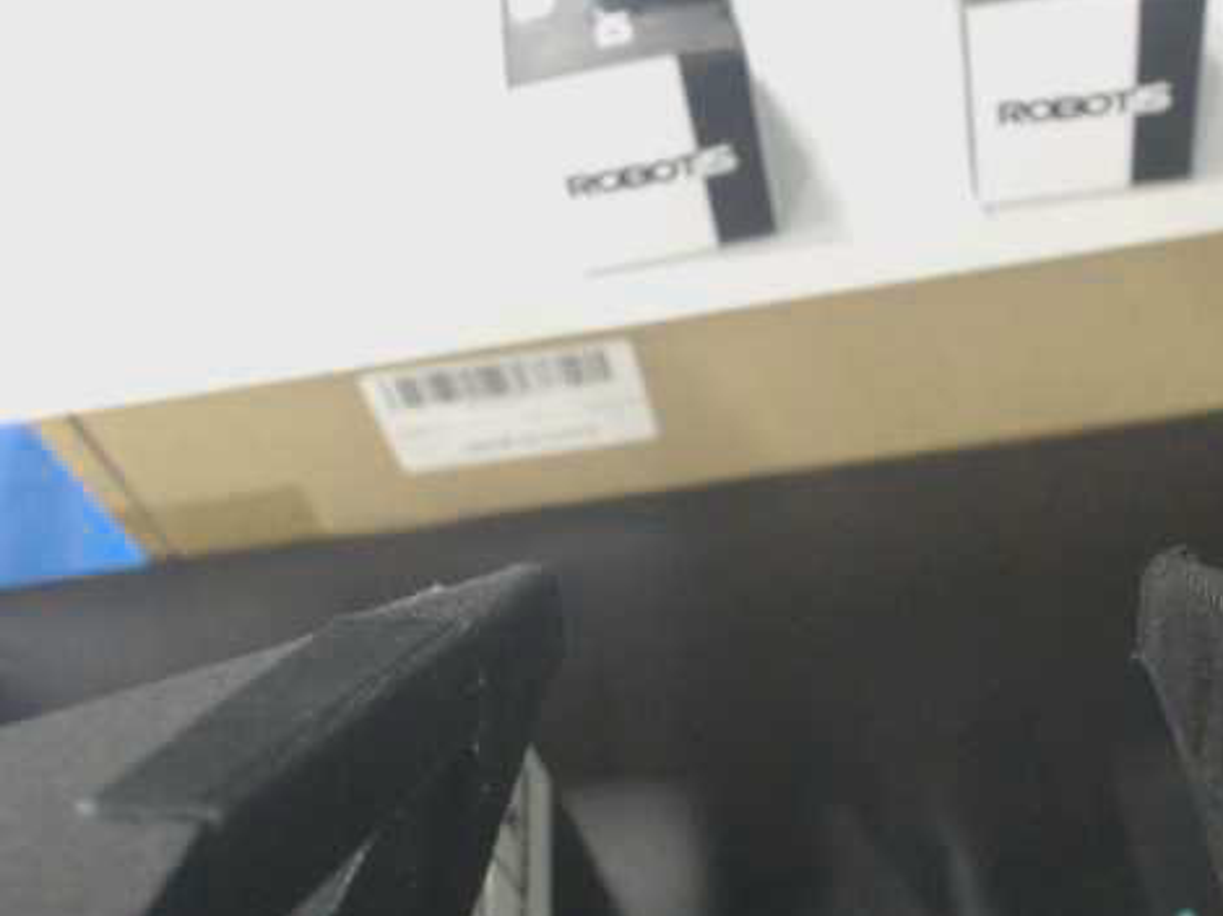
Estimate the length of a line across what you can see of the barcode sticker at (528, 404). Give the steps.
Actual size ≈ 6.9 cm
Edge pixels: (378, 425), (646, 388)
Size in pixels = sqrt((646 - 378)^2 + (425 - 388)^2) = 271 px
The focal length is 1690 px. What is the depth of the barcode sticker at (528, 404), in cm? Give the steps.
Distance from the camera = focal length * actual size / size in pixels = 1690 * 6.9 / 271 = 43.0 cm
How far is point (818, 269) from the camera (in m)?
0.374
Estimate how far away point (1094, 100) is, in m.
0.344
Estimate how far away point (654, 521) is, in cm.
46.2
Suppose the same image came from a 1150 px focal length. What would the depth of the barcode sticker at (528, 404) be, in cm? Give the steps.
Distance from the camera = focal length * actual size / size in pixels = 1150 * 6.9 / 271 = 29.3 cm
